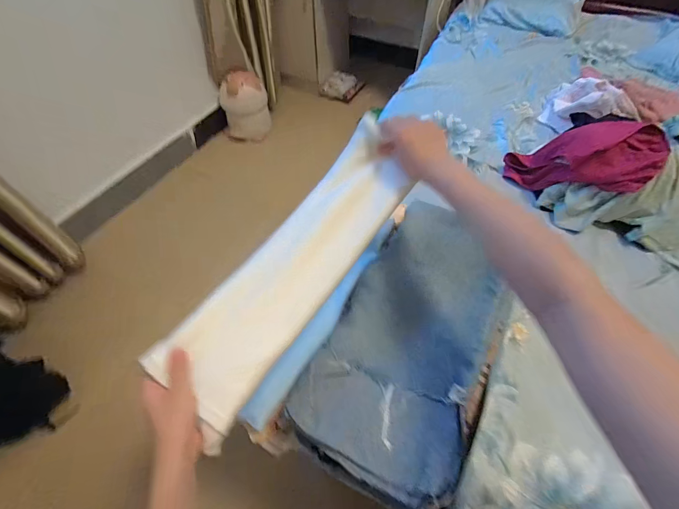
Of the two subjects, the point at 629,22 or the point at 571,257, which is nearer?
the point at 571,257

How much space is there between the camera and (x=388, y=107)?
112.5 cm

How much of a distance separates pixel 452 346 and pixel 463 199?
21.2cm

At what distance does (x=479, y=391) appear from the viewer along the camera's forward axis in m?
0.456

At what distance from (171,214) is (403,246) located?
0.953m

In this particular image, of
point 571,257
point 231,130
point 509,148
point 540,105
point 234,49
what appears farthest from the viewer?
point 231,130

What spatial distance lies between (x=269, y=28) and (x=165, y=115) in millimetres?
662

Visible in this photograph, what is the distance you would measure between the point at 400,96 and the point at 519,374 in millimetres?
942

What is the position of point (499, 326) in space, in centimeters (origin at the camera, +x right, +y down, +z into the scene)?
(24.8, 11.2, 50.1)

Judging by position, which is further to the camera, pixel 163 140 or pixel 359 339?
pixel 163 140

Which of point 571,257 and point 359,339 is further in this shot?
point 359,339

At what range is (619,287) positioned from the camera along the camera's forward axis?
0.712m

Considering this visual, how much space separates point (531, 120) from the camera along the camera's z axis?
1016 mm

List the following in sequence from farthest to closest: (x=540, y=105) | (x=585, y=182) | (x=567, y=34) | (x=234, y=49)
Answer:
(x=234, y=49)
(x=567, y=34)
(x=540, y=105)
(x=585, y=182)

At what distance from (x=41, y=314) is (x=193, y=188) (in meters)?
0.698

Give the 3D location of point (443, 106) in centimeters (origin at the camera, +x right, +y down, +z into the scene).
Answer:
(34.7, -49.8, 108.2)

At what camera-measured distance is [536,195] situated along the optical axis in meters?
0.807

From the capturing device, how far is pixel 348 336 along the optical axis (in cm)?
47.8

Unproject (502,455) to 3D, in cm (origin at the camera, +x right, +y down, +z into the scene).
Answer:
(24.6, 30.4, 48.8)

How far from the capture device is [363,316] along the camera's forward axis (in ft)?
1.632

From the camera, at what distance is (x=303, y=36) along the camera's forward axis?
173.3cm

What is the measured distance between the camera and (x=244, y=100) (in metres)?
1.604

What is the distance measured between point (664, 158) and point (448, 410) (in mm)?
711
